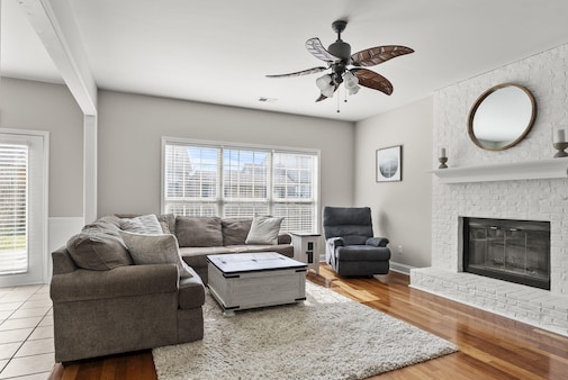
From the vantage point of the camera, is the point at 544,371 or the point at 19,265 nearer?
the point at 544,371

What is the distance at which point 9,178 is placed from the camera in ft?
14.0

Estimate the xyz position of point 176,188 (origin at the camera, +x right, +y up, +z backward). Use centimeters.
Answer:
(-168, 2, -520)

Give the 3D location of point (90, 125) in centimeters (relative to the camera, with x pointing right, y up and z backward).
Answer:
(-252, 84, -438)

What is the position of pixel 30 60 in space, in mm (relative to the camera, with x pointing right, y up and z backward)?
(-2863, 1464, -3812)

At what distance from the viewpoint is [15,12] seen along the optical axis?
2.85 m

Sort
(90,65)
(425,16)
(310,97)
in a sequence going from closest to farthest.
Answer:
(425,16) → (90,65) → (310,97)

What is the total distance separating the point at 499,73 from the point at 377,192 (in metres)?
2.58

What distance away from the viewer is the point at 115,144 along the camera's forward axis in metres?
4.84

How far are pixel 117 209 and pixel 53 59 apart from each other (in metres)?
2.58

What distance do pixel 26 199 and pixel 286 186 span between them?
3.81 metres

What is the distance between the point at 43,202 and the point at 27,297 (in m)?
1.25

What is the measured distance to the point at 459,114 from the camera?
4.46 metres

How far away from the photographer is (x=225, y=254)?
4184 mm

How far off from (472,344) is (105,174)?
4.79m

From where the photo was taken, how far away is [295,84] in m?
4.55

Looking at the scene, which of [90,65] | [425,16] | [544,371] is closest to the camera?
[544,371]

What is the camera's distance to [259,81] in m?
4.43

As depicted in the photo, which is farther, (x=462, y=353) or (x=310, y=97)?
(x=310, y=97)

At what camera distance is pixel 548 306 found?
3062mm

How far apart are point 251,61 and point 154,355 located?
3048 millimetres

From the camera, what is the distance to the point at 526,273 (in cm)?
377
